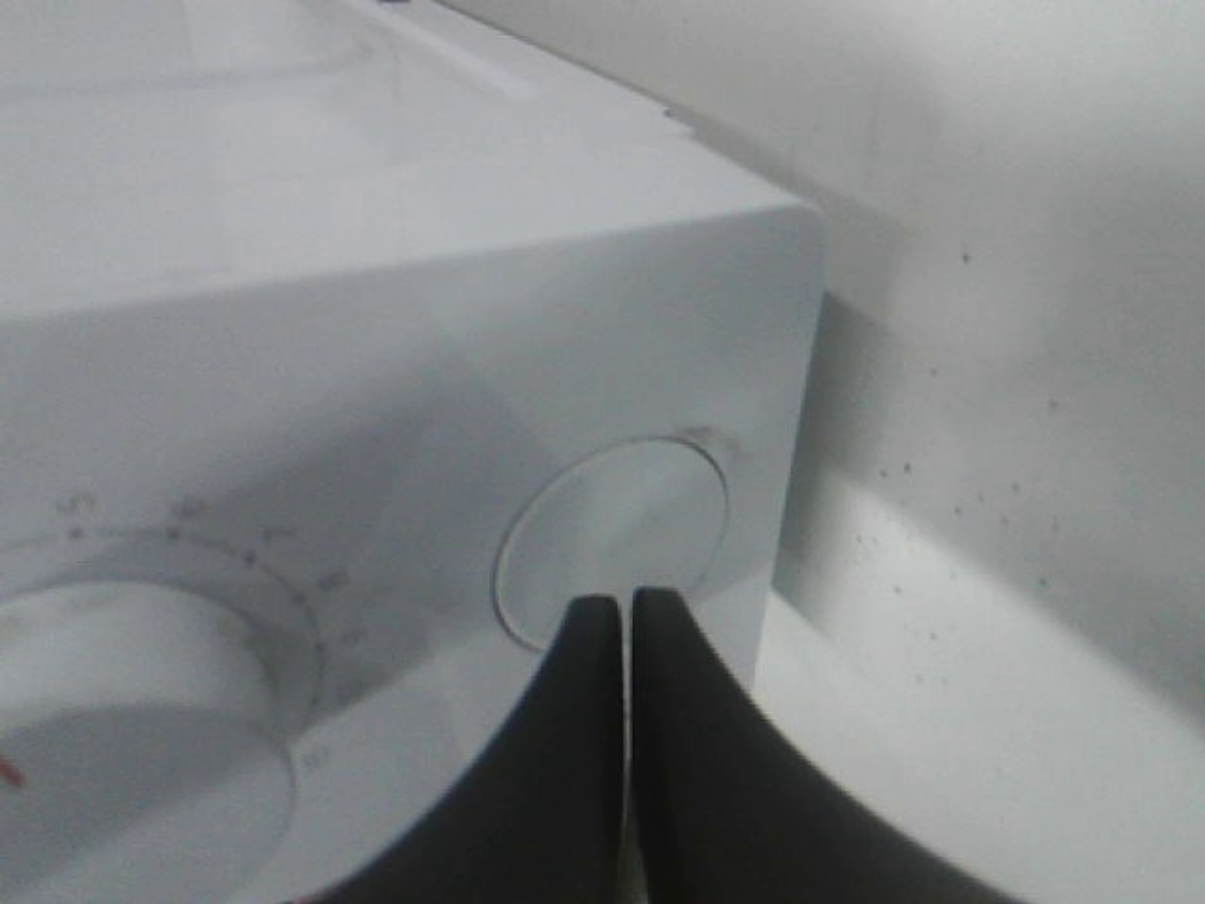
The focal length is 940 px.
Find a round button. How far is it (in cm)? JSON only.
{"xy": [612, 528], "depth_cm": 11.9}
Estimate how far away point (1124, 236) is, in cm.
9.9
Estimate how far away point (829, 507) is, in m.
0.152
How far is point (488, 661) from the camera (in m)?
0.120
